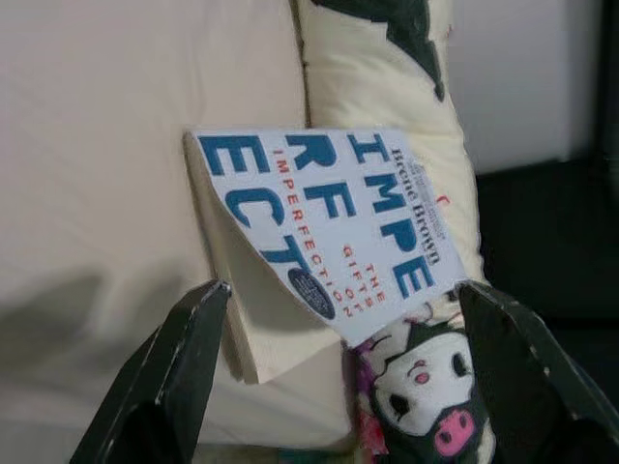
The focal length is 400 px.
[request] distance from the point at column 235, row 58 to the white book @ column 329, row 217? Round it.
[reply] 5 inches
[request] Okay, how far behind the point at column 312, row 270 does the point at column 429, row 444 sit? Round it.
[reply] 4 inches
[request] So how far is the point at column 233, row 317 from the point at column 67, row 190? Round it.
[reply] 4 inches
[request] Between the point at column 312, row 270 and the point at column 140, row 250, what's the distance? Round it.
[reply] 4 inches
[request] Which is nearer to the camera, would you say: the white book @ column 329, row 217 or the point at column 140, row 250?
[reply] the point at column 140, row 250
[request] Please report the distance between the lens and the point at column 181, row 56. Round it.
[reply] 8 inches
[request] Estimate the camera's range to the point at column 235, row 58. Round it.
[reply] 10 inches
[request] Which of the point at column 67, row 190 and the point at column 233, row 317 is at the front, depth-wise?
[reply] the point at column 67, row 190
